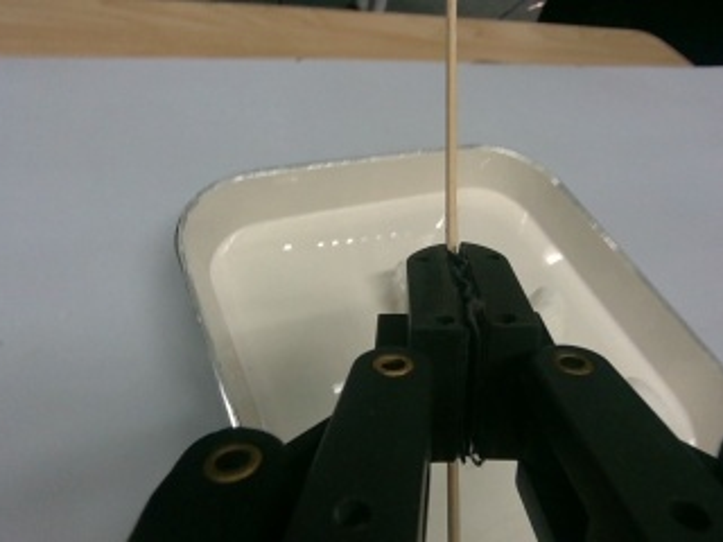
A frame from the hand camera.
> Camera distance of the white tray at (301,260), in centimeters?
~17.1 centimeters
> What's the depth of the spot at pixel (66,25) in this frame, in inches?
~10.5 inches
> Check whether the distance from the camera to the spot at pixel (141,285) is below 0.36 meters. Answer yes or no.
yes
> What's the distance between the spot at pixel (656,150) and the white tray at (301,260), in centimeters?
~23.0 centimeters
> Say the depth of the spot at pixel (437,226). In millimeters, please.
~195 millimeters
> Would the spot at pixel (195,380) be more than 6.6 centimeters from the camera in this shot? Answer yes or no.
yes
